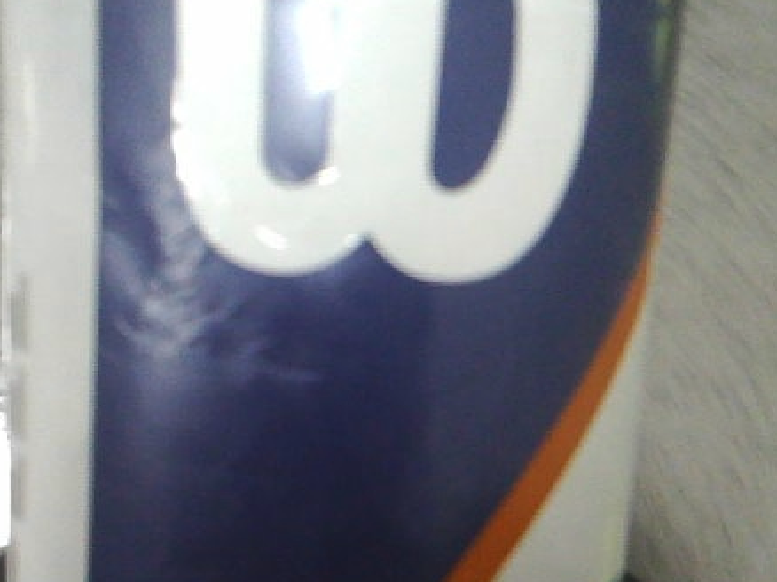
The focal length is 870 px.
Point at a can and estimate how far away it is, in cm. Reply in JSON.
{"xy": [330, 194], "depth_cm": 6.5}
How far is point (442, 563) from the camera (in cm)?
7.0
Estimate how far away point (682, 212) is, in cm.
21.0
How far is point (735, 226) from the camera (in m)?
0.211
